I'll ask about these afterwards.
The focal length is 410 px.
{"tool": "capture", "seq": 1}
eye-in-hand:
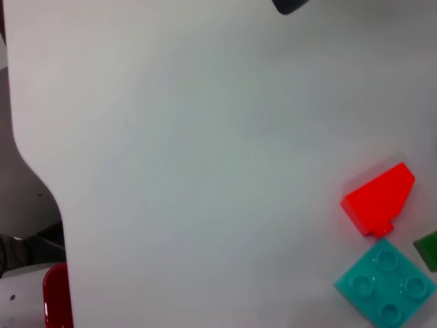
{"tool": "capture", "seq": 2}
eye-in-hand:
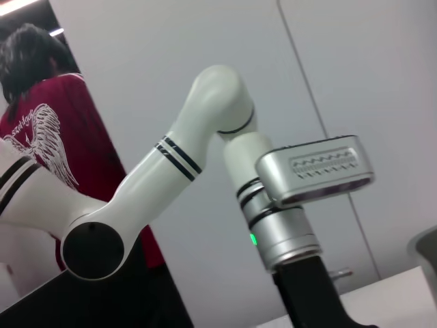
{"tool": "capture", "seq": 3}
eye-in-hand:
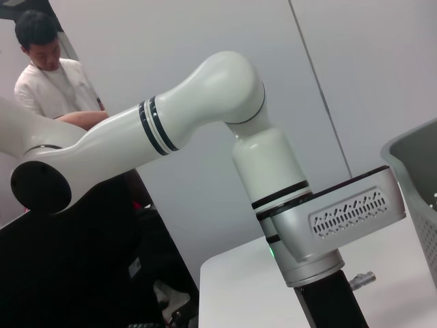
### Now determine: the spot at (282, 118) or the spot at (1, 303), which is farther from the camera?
the spot at (282, 118)

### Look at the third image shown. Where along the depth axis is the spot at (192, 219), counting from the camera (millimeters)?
about 878 mm

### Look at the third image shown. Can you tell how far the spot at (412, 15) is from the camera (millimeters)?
about 733 mm

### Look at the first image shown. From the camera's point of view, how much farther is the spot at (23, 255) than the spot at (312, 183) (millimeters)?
about 801 mm

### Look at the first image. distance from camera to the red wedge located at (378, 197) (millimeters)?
about 183 mm

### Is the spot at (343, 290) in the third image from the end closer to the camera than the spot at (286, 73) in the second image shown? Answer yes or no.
yes

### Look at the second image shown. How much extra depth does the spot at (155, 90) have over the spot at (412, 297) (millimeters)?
about 120 mm

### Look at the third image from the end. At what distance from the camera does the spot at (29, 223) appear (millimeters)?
about 884 mm

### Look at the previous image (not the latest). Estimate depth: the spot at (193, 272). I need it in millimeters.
about 861 mm

